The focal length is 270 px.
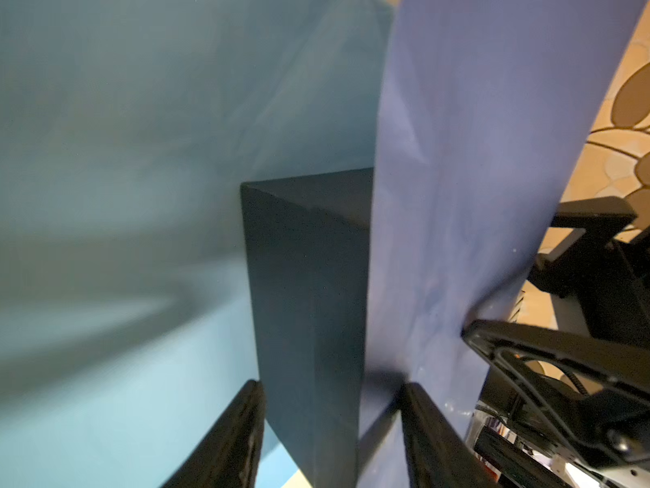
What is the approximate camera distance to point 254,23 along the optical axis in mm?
100

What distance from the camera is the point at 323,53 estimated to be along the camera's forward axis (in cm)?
12.1

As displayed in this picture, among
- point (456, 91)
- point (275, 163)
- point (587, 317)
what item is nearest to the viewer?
point (456, 91)

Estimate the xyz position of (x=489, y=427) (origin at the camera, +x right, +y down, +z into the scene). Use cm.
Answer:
(40.4, 41.9, 65.1)

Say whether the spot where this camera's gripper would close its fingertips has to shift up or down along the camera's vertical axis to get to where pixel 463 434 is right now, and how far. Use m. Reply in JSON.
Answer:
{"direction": "down", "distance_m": 0.059}

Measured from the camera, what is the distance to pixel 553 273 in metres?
0.17

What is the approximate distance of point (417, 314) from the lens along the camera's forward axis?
0.268 feet

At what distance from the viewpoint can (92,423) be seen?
0.334ft

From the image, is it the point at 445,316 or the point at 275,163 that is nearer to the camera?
the point at 445,316

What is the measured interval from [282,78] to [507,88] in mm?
84

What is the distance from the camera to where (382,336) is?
73mm

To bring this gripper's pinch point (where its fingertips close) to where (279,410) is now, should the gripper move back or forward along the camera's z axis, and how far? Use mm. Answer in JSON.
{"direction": "forward", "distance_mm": 39}

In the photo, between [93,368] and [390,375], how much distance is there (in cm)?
10.2

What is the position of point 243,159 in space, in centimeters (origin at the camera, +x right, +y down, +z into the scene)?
(-3.3, -3.2, 11.1)

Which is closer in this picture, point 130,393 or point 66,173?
point 66,173

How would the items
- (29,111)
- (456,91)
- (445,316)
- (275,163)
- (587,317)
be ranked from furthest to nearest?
(587,317) → (275,163) → (445,316) → (29,111) → (456,91)

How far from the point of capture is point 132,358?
105 millimetres

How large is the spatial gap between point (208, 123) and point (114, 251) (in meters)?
0.05

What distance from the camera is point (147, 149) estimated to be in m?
0.09

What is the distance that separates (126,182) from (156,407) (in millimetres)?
87

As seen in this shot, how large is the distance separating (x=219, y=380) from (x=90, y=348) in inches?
2.16

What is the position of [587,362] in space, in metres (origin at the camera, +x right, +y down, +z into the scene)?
(0.101, 0.042, 0.100)

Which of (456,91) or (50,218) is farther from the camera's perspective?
(50,218)

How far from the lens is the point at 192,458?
6.3cm

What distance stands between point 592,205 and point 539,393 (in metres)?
0.11

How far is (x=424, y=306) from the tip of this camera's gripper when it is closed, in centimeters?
4.5

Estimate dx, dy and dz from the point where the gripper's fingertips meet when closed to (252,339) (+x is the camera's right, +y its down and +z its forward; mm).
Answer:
(-39, -5, 45)
